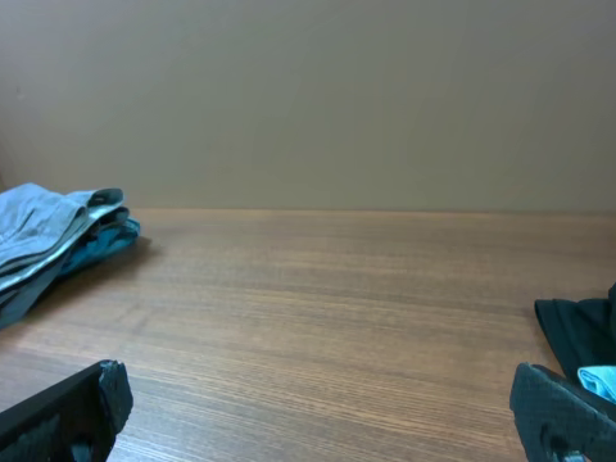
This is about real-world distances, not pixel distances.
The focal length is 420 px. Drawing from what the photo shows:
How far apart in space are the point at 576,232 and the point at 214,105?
541 mm

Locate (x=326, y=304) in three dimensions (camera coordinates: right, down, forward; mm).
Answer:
(20, 78, 441)

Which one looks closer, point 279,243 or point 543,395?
point 543,395

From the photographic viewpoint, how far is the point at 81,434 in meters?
0.080

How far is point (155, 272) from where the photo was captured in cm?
56.9

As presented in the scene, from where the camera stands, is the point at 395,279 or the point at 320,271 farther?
the point at 320,271

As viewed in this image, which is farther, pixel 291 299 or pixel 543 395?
pixel 291 299

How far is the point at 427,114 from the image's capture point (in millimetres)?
551

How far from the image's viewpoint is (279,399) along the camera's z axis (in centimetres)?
33.4

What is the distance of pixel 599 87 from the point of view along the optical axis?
46.8 centimetres

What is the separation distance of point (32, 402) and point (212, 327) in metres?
0.376

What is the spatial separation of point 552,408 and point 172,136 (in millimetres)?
726

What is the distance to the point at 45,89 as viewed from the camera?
77.5 centimetres

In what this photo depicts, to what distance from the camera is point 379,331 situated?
38.9cm

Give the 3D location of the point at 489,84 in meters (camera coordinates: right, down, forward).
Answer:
(0.226, -0.183, 0.508)

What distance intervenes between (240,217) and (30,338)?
1.105 feet

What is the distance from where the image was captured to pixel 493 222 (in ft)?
1.800
